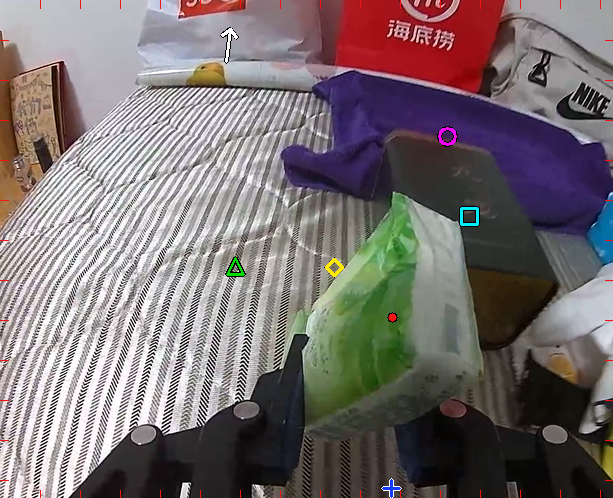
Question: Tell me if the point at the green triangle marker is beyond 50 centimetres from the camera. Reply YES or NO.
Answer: NO

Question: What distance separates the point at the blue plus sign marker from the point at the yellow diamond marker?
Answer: 12.5 centimetres

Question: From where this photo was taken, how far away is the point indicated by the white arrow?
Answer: 34.5 centimetres

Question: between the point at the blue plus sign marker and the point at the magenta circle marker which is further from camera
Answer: the point at the magenta circle marker

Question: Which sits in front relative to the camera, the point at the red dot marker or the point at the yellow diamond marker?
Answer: the point at the red dot marker

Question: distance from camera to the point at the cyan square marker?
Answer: 14.3 centimetres

